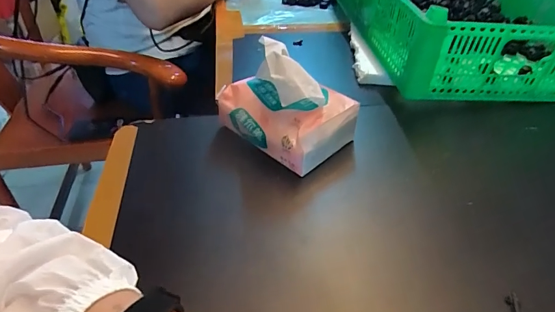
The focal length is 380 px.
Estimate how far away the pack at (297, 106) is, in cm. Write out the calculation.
Edges: (233, 82), (331, 156)
Physical span ≈ 13.7 cm
Apparent span = √((331 − 233)² + (156 − 82)²) = 123 px
Depth = focal length × physical span / apparent span = 380 × 13.7 / 123 = 42.3 cm
